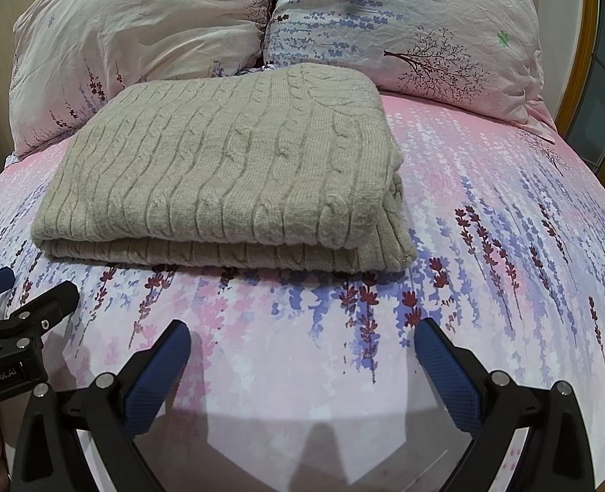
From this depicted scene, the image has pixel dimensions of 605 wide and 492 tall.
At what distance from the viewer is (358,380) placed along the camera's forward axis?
97 millimetres

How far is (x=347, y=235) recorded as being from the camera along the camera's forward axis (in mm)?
102

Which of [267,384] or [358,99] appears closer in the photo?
[267,384]

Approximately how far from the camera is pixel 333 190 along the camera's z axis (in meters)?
0.101

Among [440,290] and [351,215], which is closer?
[351,215]

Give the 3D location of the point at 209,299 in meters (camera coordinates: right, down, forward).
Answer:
(-0.044, 0.025, 0.120)

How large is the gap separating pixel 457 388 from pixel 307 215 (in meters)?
0.081

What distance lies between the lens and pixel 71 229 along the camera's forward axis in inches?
4.47

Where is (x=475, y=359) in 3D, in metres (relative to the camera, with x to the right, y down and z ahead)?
(0.058, 0.038, 0.071)

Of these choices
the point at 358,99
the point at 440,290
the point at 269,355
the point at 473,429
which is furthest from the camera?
the point at 358,99

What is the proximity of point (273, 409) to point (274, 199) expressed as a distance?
82 millimetres

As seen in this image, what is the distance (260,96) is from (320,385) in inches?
6.98

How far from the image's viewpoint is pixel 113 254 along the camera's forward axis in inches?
5.01

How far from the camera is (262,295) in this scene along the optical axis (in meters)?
0.122

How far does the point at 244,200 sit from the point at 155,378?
0.075 metres

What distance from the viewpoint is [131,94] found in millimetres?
175

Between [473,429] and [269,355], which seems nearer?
[473,429]

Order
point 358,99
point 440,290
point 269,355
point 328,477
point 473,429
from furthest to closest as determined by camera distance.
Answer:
point 358,99, point 440,290, point 269,355, point 328,477, point 473,429

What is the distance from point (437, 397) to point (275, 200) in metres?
0.107

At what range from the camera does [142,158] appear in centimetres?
12.7

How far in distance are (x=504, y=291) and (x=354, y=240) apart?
10.3 cm

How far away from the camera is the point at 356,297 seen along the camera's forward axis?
0.123 metres

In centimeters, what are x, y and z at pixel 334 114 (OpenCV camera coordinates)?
(1.8, -7.7, 14.3)
